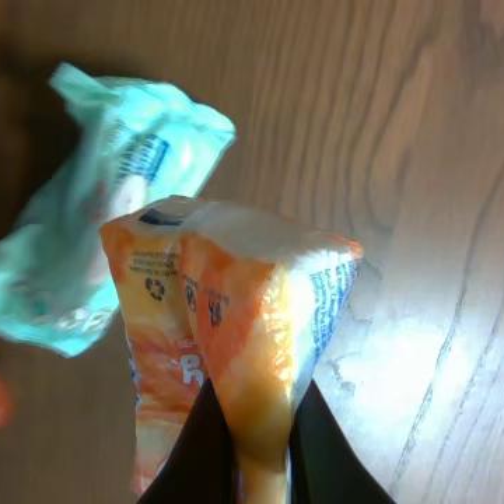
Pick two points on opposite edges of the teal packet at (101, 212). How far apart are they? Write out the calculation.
Real size: about 10.7 cm
Opposite edges: (49, 347), (152, 83)
Apparent size = sqrt((152 - 49)^2 + (347 - 83)^2) = 283 px
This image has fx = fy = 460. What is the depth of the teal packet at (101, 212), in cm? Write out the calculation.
Distance from the camera = focal length * real size / apparent size = 460 * 10.7 / 283 = 17.4 cm
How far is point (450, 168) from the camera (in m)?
0.24
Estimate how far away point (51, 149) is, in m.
0.20
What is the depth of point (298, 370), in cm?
7.5
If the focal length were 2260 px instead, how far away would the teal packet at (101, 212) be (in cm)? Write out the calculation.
Distance from the camera = focal length * real size / apparent size = 2260 * 10.7 / 283 = 85.4 cm
